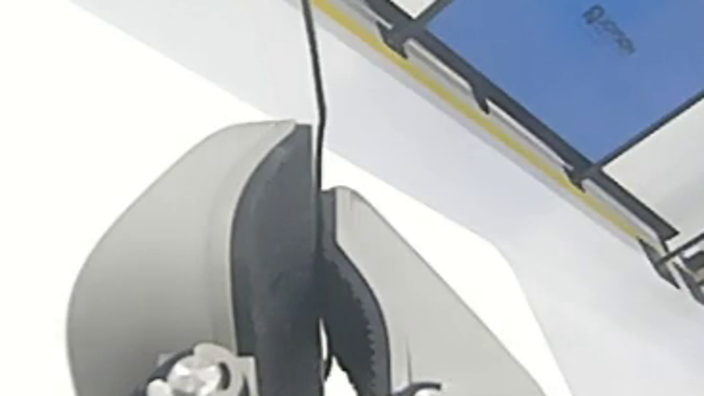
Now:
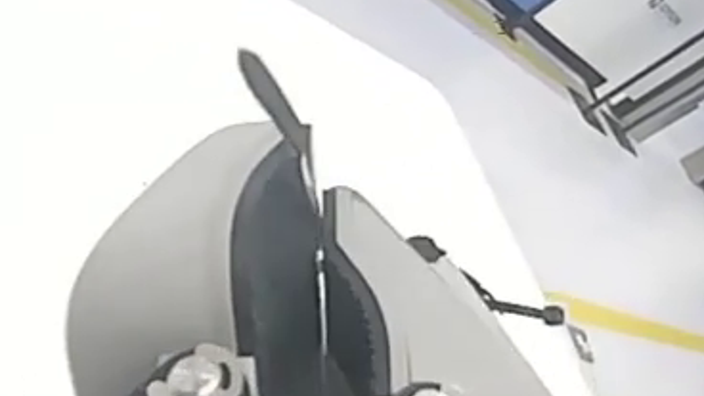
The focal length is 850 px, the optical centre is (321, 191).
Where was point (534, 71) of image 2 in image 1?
[604, 222]
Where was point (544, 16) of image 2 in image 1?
[612, 168]
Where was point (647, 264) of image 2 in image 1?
out of view
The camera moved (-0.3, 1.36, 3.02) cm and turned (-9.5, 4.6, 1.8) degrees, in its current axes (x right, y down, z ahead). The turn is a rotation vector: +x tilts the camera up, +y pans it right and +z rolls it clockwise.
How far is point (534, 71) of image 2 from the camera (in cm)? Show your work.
Match in image 1: (604, 222)
Lens distortion: small
Corrected for the turn = (604, 222) rotated by (9.5, -4.6, -1.8) degrees = (531, 74)
Parallax in x = 531 - 534 = -3 px, too small to triangulate
Depth by eye ≈ 354.1 cm
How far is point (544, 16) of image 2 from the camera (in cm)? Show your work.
Match in image 1: (612, 168)
Lens distortion: small
Corrected for the turn = (612, 168) rotated by (9.5, -4.6, -1.8) degrees = (539, 19)
Parallax in x = 539 - 544 = -5 px, too small to triangulate
Depth by eye ≈ 347.9 cm
